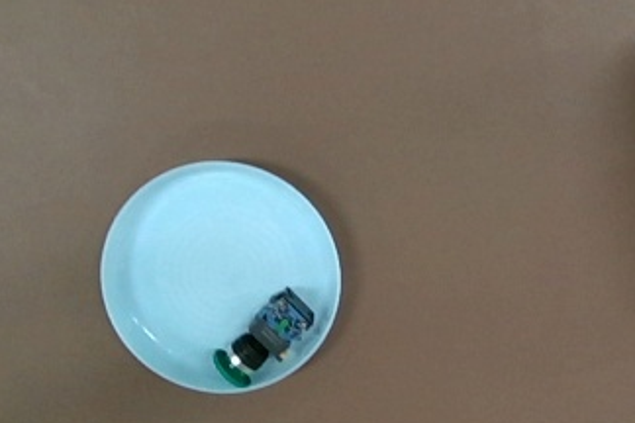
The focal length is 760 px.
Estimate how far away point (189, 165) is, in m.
0.57
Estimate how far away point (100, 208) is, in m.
0.59
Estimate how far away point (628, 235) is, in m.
0.61
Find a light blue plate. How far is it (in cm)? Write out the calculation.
Pixel: (216, 235)
Endpoints: (102, 277), (340, 277)
Span in pixels = 340 - 102 = 238 px
Real span ≈ 18.4 cm
Depth = focal length * real span / span in pixels = 760 * 18.4 / 238 = 58.8 cm
